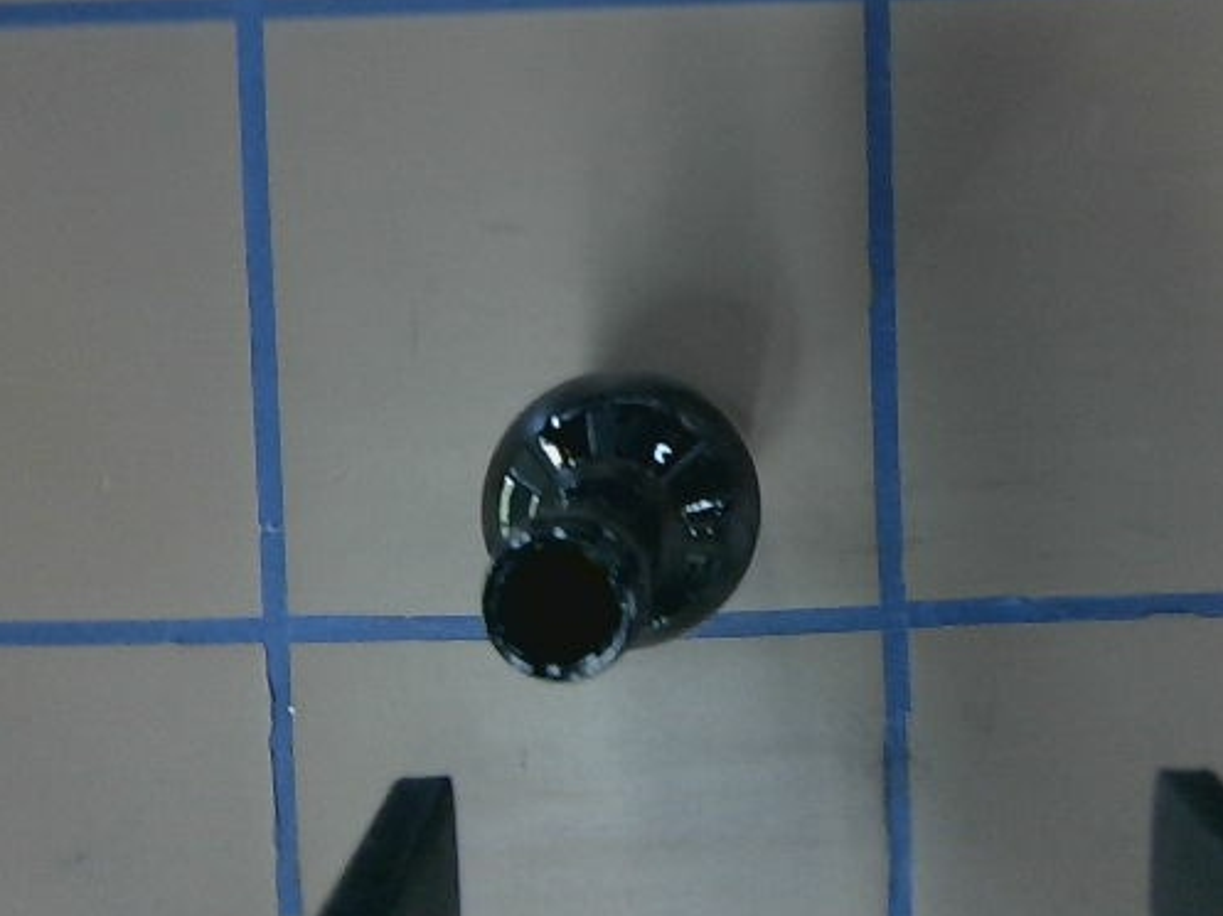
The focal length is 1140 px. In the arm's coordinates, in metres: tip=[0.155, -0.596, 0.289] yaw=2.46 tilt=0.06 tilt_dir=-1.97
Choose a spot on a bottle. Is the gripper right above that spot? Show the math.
Bottle: pixel (589, 560)
Where the gripper would land: (754, 505)
Error right in the picture ≈ -0.033 m
Error up in the picture ≈ 0.028 m (as if seen from straight overhead; perspective puts the point's pixel below the landing spot)
Picture right, in the arm's axes = (cos(yaw), sin(yaw)) = (cos(2.46), sin(2.46)) = (-0.777, 0.630)
Picture up, in the arm's axes = (-sin(yaw), cos(yaw)) = (-0.630, -0.777)
Move = error right × picture right + error up × picture up = -0.033 × (-0.777, 0.630) + 0.028 × (-0.630, -0.777) = (0.008, -0.043) m
Goal = tip + move = (0.155, -0.596) + (0.008, -0.043) = (0.163, -0.639) m
Length of the move = √(0.008² + (-0.043)²) = 0.044 m
Lined up (within 0.02 m)? 0.044 ≥ 0.02, so no
